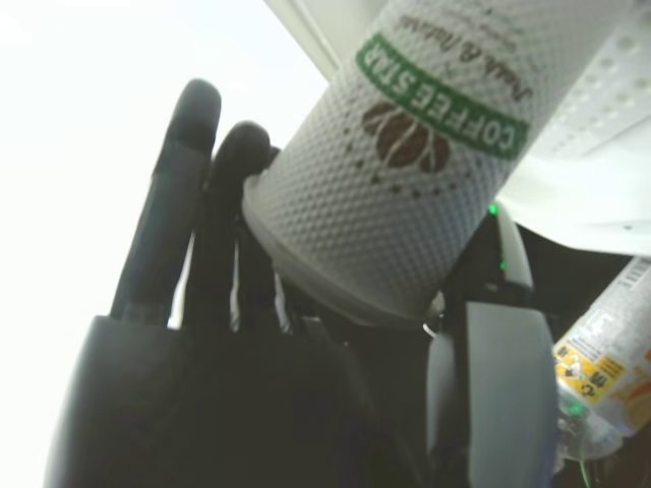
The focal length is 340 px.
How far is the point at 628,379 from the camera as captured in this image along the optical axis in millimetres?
213

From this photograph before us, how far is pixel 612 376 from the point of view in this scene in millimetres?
218

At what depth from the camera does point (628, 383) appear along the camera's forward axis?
0.213 metres
